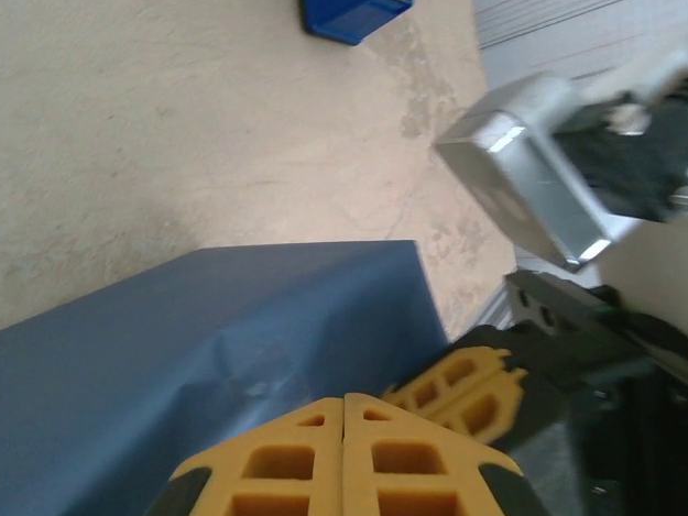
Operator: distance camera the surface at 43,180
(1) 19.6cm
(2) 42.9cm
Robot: 1
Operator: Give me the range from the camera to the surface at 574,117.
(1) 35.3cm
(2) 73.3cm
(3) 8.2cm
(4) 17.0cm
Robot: 3
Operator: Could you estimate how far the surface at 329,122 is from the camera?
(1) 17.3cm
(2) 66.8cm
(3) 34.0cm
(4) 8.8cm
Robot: 3
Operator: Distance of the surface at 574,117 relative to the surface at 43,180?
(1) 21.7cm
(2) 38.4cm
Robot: 1
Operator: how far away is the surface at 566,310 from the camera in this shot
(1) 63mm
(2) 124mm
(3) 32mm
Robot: 2
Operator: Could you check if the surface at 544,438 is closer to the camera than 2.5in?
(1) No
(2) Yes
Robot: 1
